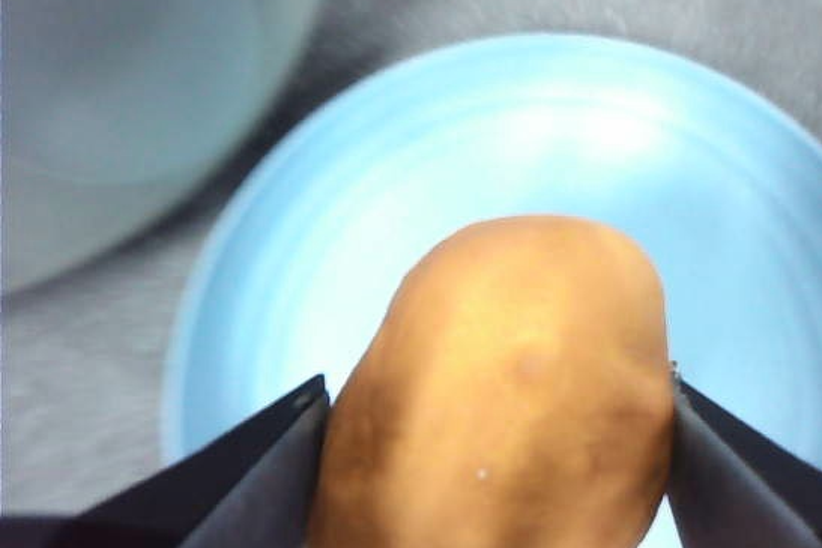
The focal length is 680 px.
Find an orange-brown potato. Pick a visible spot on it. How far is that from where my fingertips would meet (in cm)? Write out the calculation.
Where the fingertips would meet: at (492, 392), depth ≈ 13.4 cm
Orange-brown potato: at (502, 418), depth ≈ 9.4 cm
Ahead = object depth - fingertip depth = 9.4 - 13.4 = -4.0 cm
Right of the fingertips ≈ 0.1 cm
Down from the fingertips ≈ -0.4 cm
Total distance = √(ahead² + right² + down²) = √((-4.0)² + 0.1² + (-0.4)²) = 4.0 cm
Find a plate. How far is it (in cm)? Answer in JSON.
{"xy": [800, 325], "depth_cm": 20.2}
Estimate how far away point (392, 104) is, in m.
0.201
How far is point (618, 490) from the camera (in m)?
0.099
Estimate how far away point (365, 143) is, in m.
0.203
